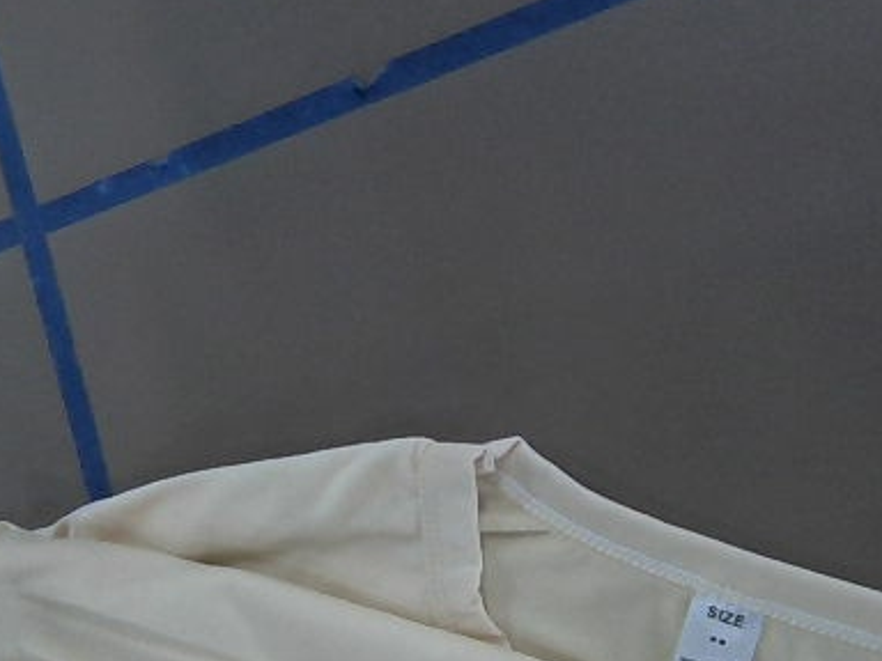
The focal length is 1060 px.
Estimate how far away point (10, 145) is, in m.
0.358
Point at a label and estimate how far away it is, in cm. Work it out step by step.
Pixel: (720, 634)
Edges: (680, 634), (752, 657)
Size in pixels = √((752 − 680)² + (657 − 634)²) = 76 px
Real size ≈ 2.1 cm
Distance = focal length × real size / size in pixels = 1060 × 2.1 / 76 = 29.3 cm
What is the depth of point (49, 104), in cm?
35.0
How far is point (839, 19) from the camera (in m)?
0.282
